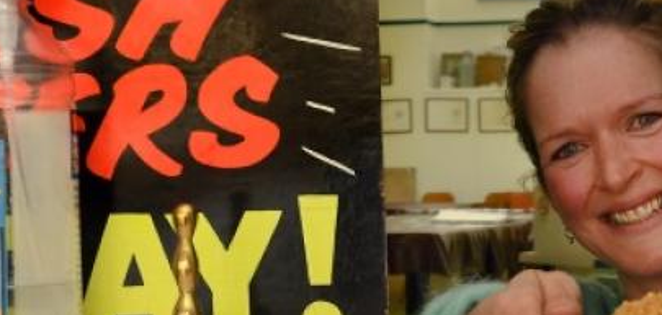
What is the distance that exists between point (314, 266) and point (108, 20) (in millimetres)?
282

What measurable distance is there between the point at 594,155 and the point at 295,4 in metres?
0.29

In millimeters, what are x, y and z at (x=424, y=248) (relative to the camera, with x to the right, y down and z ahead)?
(91, 90, 1307)

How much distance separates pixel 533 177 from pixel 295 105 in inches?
9.0

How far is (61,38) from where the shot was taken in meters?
1.20

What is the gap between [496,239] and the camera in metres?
1.29

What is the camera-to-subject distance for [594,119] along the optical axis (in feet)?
3.84

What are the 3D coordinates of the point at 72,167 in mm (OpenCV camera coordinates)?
(-199, 8, 1051)

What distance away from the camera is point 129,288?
3.86 feet

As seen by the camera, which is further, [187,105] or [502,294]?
[187,105]

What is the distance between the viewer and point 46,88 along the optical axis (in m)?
1.06

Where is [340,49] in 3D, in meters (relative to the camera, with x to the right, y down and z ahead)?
(0.01, -0.09, 1.16)

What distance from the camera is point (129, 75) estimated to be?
46.8 inches

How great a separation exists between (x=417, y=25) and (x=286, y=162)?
1.34 feet

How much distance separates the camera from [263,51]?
3.84 feet

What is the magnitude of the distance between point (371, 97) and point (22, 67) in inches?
11.4

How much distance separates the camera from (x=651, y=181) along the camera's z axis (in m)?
1.16

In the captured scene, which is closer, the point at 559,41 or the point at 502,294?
the point at 502,294

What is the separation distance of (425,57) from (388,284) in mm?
380

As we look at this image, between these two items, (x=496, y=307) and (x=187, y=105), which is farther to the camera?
(x=187, y=105)

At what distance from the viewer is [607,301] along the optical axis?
1.18 m
